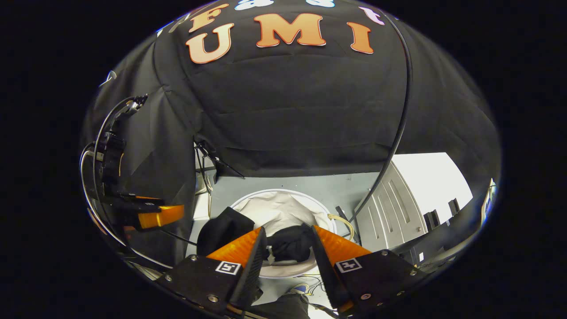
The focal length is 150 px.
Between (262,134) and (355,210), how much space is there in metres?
0.835

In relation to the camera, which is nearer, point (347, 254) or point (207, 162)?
point (347, 254)

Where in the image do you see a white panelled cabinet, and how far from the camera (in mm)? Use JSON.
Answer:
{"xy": [390, 222], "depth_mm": 406}

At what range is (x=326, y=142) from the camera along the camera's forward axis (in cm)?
89.2

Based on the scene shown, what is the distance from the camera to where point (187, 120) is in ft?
2.357

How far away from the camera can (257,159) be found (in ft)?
3.444

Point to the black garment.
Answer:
[290,242]

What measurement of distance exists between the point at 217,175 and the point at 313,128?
93.3 cm

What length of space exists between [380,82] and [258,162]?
1.068 m

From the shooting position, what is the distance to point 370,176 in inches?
41.13

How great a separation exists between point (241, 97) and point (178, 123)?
17.60 inches

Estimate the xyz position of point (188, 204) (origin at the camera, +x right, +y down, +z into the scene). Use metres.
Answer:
(-0.754, 0.372, 0.888)

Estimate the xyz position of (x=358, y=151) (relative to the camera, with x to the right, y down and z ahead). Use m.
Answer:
(0.538, -0.091, 0.922)

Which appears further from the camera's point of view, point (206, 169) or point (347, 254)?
point (206, 169)

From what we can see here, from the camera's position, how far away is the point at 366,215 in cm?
63.4

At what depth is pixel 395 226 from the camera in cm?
36.3

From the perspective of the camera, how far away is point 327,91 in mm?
653

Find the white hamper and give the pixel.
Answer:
[283,193]

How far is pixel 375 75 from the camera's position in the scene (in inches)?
21.00

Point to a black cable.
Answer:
[400,128]

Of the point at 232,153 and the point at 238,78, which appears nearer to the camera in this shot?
the point at 238,78
